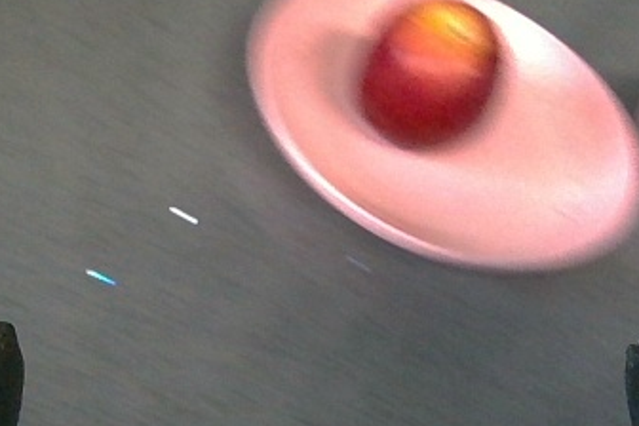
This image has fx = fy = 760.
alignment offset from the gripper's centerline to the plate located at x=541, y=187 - 15.6 cm to the right / 13.9 cm down.
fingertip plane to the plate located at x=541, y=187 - 29.4 cm.
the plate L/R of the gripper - Right.
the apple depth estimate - 37.5 cm.
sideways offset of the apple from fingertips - 8.3 cm to the right.
